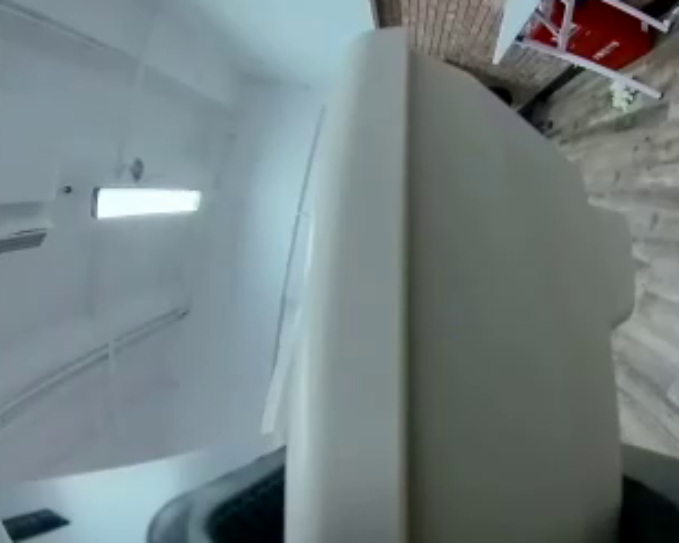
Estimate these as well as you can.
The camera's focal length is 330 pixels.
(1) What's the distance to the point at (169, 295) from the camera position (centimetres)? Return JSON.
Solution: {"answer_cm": 403.6}
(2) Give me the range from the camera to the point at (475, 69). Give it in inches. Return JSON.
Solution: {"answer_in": 89.6}
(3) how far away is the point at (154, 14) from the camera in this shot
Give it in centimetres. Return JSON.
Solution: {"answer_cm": 206.2}
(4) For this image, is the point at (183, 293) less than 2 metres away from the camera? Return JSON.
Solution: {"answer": false}
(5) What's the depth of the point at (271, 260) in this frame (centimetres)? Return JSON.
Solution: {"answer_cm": 391.7}
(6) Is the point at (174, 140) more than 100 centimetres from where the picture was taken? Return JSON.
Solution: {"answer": true}
